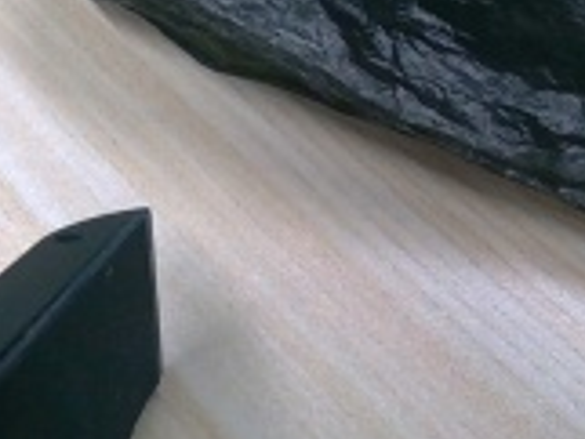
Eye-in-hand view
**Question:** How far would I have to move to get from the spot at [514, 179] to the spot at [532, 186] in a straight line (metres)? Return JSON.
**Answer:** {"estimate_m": 0.003}

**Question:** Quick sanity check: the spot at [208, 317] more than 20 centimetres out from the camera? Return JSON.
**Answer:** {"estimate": false}

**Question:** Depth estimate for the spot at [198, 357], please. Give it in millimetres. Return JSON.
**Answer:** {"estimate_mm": 110}

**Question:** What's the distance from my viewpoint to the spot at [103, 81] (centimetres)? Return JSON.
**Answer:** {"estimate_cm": 13.0}

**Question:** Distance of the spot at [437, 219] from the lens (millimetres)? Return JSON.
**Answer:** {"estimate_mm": 114}

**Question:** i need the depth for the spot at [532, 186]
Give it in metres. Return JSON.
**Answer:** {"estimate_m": 0.109}

